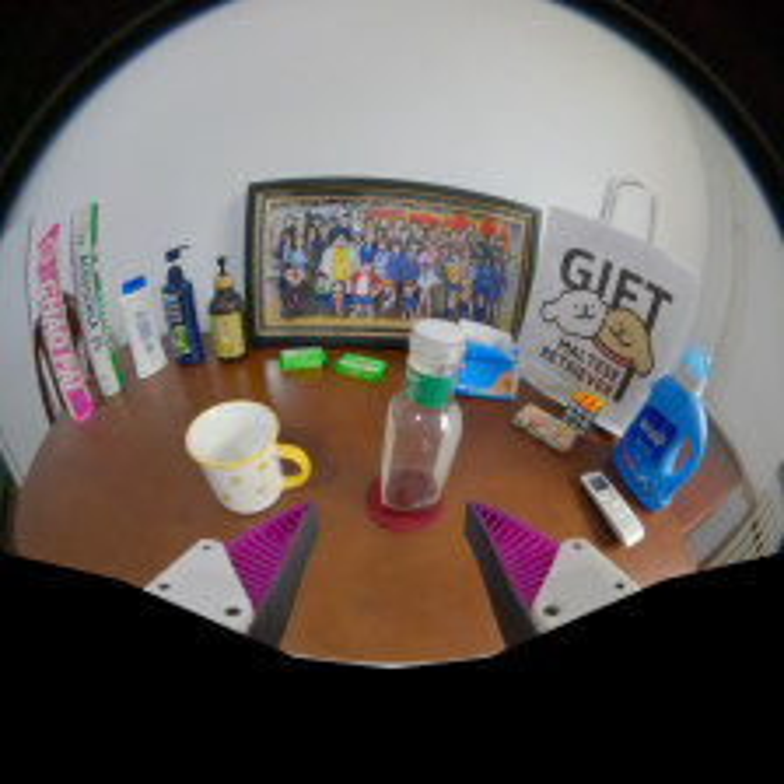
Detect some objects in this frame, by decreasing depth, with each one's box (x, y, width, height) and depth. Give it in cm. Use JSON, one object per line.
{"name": "framed group photo", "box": [245, 178, 294, 168], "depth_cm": 54.2}
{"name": "green small box", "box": [280, 346, 46, 25], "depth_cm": 53.2}
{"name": "green small box", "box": [332, 354, 56, 28], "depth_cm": 52.2}
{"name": "blue tissue pack", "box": [455, 343, 63, 56], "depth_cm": 50.8}
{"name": "brown pump bottle", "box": [210, 256, 38, 104], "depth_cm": 49.2}
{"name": "white bottle", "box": [119, 276, 49, 102], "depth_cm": 47.9}
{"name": "dark blue pump bottle", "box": [161, 245, 42, 123], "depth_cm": 42.4}
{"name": "white gift bag", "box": [518, 178, 182, 256], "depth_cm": 40.8}
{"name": "white mug", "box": [186, 399, 126, 115], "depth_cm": 32.0}
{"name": "white remote control", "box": [581, 472, 63, 74], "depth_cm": 31.8}
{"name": "red round coaster", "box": [364, 476, 80, 56], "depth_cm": 30.4}

